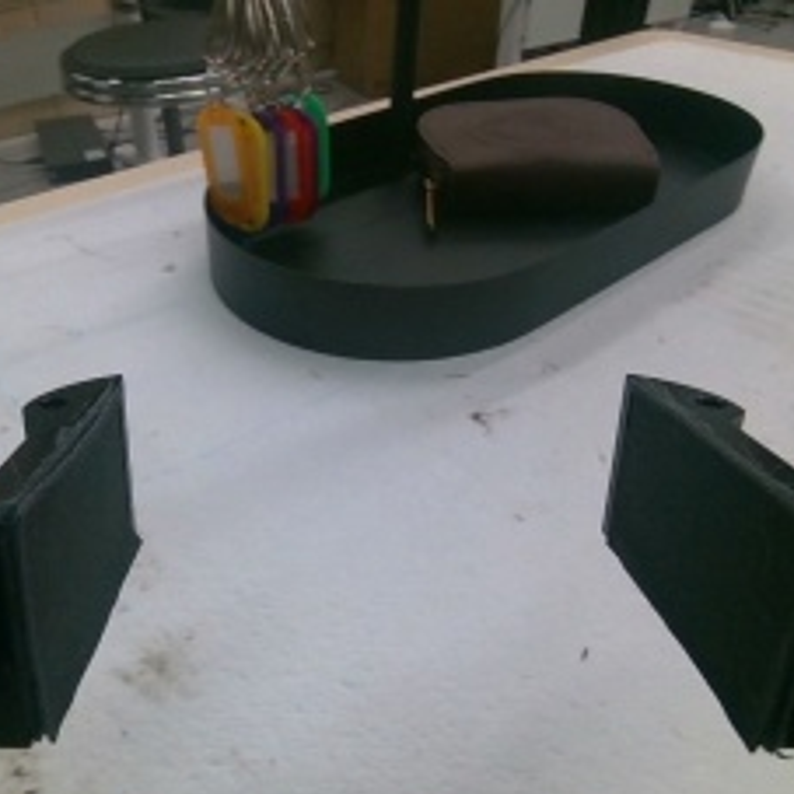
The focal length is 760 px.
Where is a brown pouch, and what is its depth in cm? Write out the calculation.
Pixel: (554, 155)
Endpoints: (423, 165), (654, 151)
Size in the image = sqrt((654 - 423)^2 + (165 - 151)^2) = 231 px
Physical size ≈ 10.5 cm
Depth = focal length * physical size / size in the image = 760 * 10.5 / 231 = 34.5 cm
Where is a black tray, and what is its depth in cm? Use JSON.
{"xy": [358, 288], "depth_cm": 25.2}
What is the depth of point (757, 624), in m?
0.076
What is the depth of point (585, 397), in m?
0.251
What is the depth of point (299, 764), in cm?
15.8
